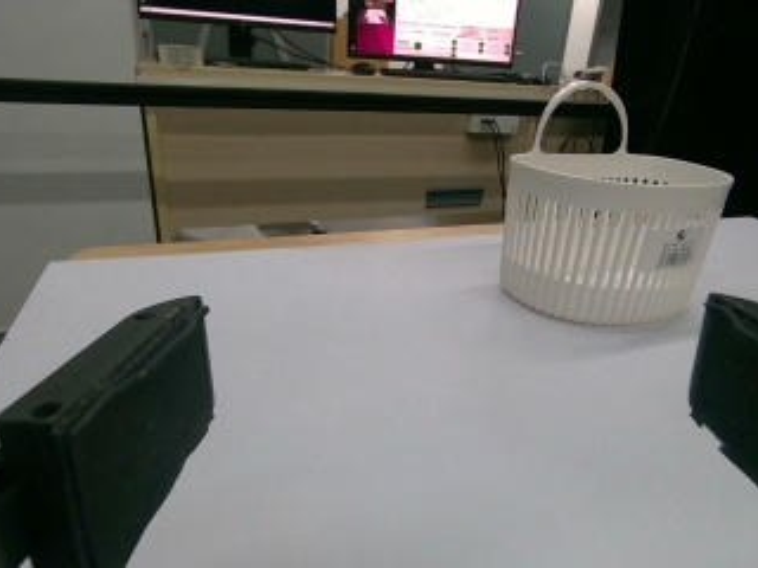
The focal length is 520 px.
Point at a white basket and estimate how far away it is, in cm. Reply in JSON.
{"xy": [612, 214], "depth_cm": 31.9}
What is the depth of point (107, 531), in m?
0.062
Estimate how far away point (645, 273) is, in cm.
33.9
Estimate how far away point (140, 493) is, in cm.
6.9
